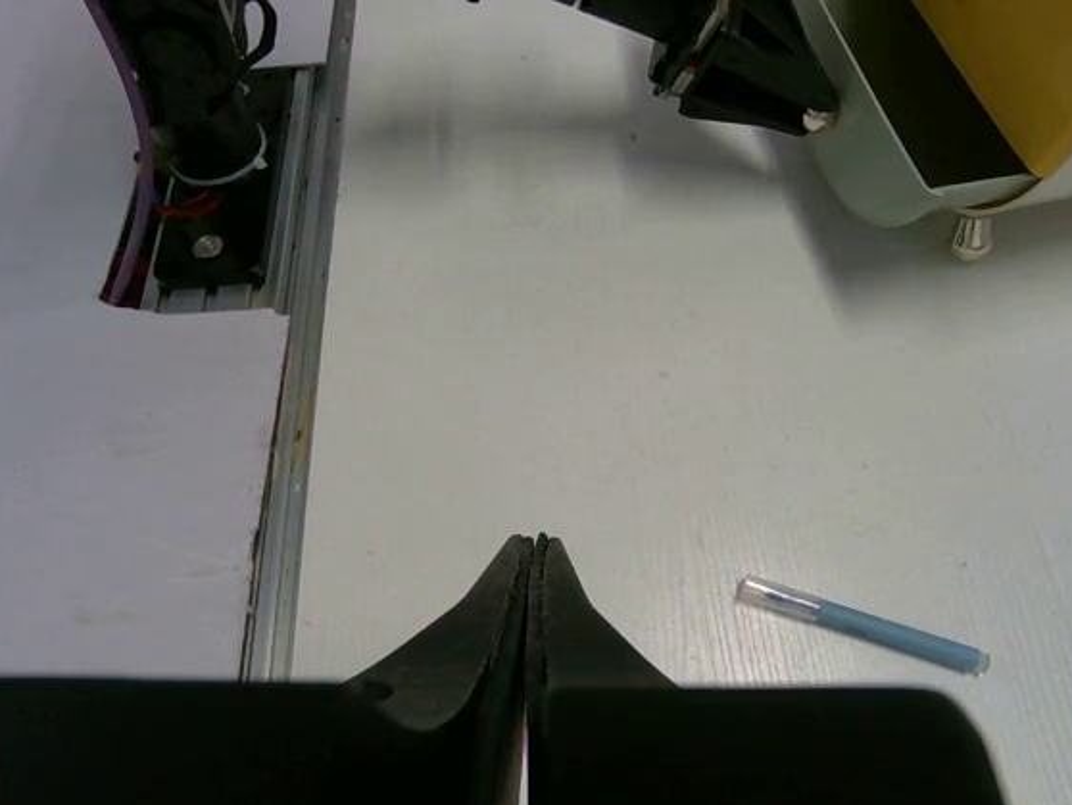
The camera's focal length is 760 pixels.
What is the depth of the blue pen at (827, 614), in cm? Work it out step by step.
Physical size ≈ 12.2 cm
Edge pixels: (738, 586), (989, 667)
Size in the image = √((989 − 738)² + (667 − 586)²) = 264 px
Distance from the camera = focal length × physical size / size in the image = 760 × 12.2 / 264 = 35.1 cm
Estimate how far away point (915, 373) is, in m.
0.433
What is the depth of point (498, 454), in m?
0.419
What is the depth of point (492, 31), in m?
0.588
